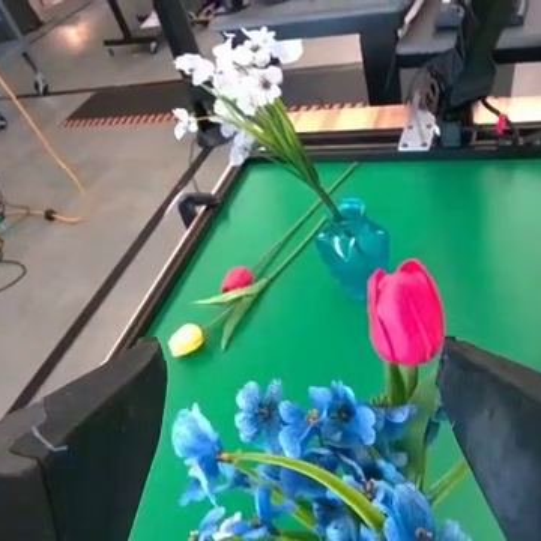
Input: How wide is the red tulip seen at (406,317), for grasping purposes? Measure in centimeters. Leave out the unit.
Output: 3.1
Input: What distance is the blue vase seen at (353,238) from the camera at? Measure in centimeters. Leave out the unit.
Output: 56.1
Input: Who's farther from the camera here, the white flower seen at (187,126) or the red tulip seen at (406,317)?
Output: white flower
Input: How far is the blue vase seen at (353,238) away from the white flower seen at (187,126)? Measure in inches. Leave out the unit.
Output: 8.8
